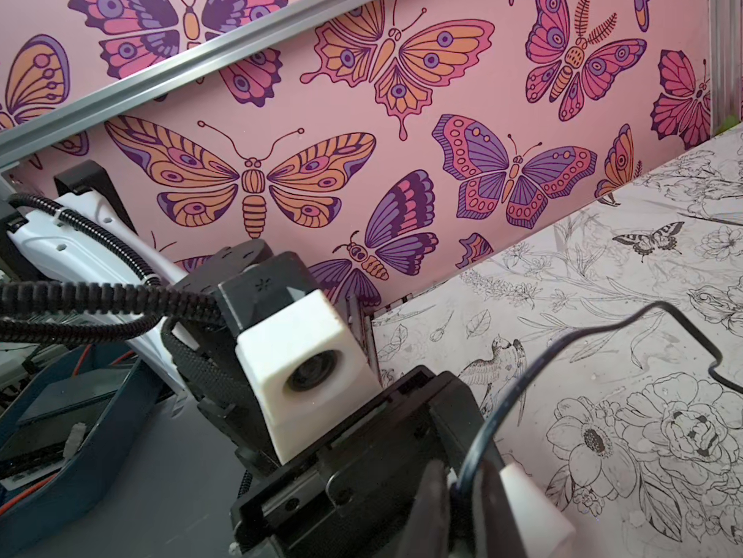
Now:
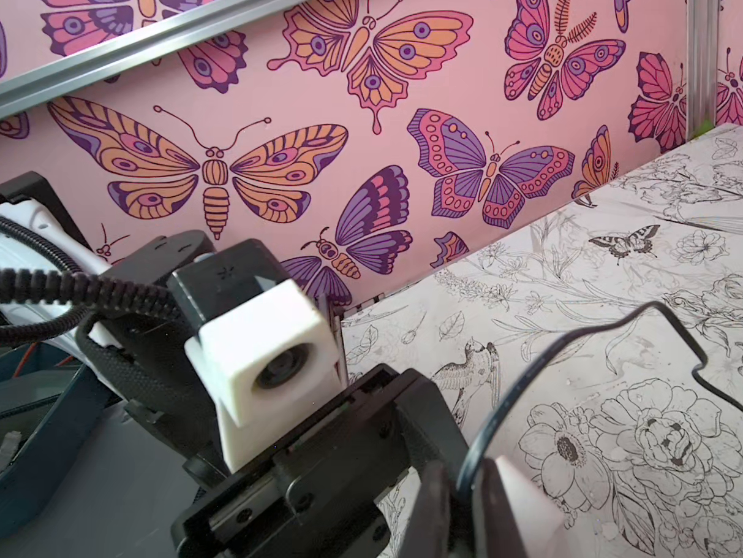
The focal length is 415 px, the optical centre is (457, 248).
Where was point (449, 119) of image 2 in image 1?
[473, 123]
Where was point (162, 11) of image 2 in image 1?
[205, 33]
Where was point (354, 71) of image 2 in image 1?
[381, 81]
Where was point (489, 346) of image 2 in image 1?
[516, 342]
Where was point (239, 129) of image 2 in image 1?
[275, 140]
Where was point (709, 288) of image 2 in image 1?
[735, 283]
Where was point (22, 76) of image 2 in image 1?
[85, 98]
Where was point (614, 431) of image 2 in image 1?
[640, 423]
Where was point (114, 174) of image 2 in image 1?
[162, 185]
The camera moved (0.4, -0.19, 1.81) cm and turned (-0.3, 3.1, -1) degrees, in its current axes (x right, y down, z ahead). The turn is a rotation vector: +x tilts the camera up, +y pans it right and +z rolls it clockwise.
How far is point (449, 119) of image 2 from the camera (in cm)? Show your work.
In image 1: (473, 123)
Lens distortion: small, but non-square pixels can throw off triangulation
Depth by eye ≈ 62.2 cm
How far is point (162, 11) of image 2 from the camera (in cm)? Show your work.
In image 1: (205, 33)
Lens distortion: small, but non-square pixels can throw off triangulation
Depth by eye ≈ 47.2 cm
